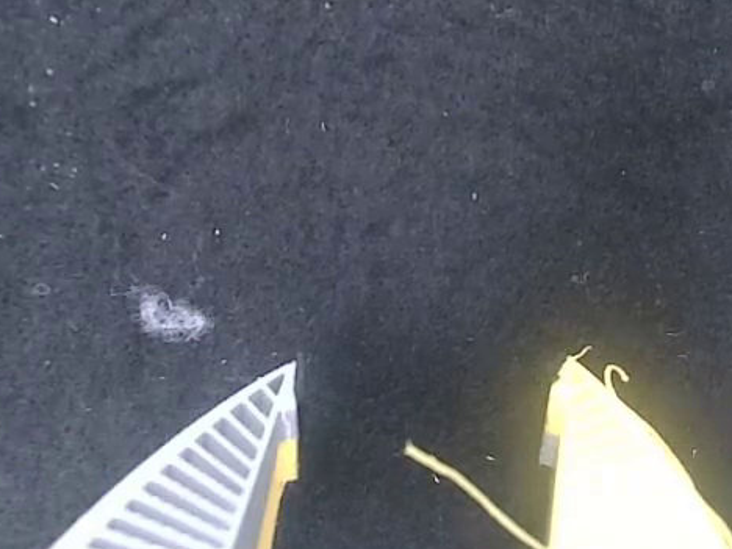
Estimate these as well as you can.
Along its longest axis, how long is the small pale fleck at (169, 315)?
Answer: 1.6 centimeters
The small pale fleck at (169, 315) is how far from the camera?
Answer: 14.2 centimeters
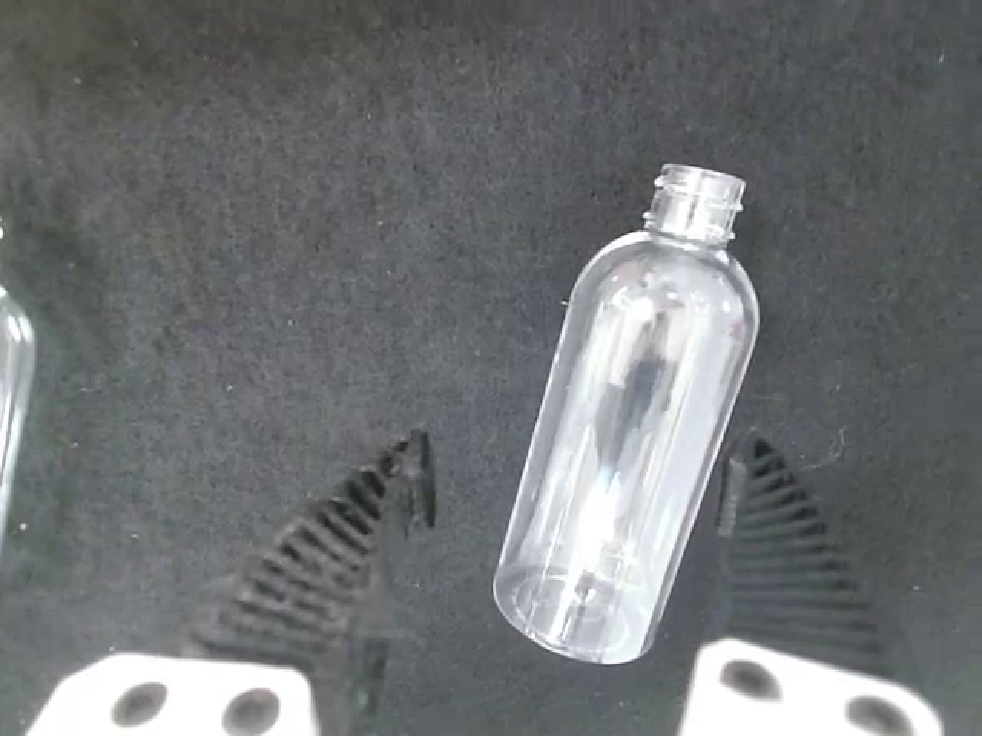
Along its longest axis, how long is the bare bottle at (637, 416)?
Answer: 10.7 centimeters
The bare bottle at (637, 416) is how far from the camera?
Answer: 14.6 centimeters
